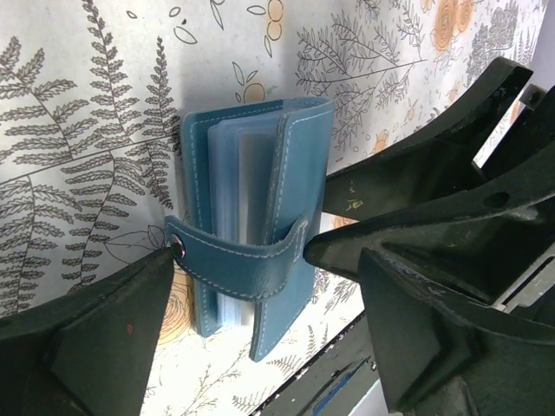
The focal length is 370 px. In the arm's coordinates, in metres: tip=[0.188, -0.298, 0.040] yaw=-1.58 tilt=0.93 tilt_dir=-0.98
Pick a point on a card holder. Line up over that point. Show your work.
Card holder: pixel (261, 273)
Spot straight below the gripper: (247, 250)
Offset right in the image ≈ -0.015 m (measured parallel to the ground, though from here the point appears right of the landing spot)
Offset up in the image ≈ 0.005 m (measured parallel to the ground, though from here the point appears below the landing spot)
Image right, in the arm's axes = (cos(yaw), sin(yaw)) = (cos(-1.58), sin(-1.58)) = (-0.009, -1.000)
Image up, in the arm's axes = (-sin(yaw), cos(yaw)) = (1.000, -0.009)
Move = offset right × image right + offset up × image up = -0.015 × (-0.009, -1.000) + 0.005 × (1.000, -0.009) = (0.005, 0.015) m
New position = tip + move = (0.188, -0.298) + (0.005, 0.015) = (0.193, -0.283) m
Distance to move = √(0.005² + 0.015²) = 0.016 m
Lined up before moving (within 0.02 m)? 0.016 < 0.02, so yes
